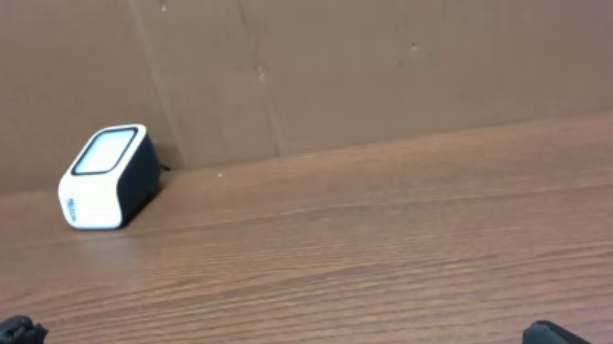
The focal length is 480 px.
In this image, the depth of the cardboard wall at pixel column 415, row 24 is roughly 0.55 m.
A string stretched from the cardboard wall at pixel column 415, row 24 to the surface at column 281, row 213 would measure 0.27 m.
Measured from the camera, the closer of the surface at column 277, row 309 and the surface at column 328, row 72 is the surface at column 277, row 309.
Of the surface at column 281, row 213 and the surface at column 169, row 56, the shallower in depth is the surface at column 281, row 213.
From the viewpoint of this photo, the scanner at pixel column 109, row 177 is 0.55 m away.
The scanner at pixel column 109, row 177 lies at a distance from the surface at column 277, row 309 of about 0.29 m.
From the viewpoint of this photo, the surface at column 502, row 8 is 0.53 m away.
